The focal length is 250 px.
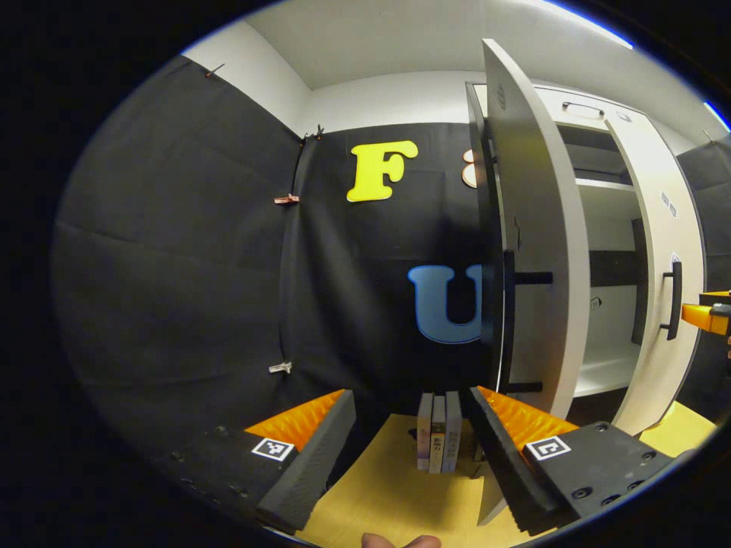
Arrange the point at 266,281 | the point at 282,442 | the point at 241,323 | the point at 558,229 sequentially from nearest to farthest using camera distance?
1. the point at 282,442
2. the point at 558,229
3. the point at 241,323
4. the point at 266,281

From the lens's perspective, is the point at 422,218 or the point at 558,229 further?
the point at 422,218

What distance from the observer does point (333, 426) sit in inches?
4.14

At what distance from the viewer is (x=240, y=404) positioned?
65.6 cm

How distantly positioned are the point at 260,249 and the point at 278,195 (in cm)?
27.5

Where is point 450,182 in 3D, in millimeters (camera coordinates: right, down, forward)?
(306, -398, 818)

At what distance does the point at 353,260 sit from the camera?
902mm

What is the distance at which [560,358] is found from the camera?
10.9cm

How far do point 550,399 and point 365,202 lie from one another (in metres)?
0.91

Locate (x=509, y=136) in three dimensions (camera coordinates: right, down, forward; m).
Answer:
(0.162, -0.193, 0.211)

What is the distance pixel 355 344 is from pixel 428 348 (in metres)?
0.27

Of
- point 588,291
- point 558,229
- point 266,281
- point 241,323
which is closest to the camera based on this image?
point 588,291

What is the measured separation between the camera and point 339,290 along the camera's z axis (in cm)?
90.9

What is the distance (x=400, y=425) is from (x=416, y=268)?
671 millimetres

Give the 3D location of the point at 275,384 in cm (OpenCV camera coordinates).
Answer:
(-37.6, 48.3, 82.6)

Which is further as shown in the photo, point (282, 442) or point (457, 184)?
point (457, 184)

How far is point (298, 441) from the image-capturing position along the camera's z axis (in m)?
0.08

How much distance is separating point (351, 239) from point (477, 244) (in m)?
0.46

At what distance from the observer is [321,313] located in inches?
36.34

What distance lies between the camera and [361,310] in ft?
2.89

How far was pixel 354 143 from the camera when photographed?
96.5 cm

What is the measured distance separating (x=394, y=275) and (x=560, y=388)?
2.480ft
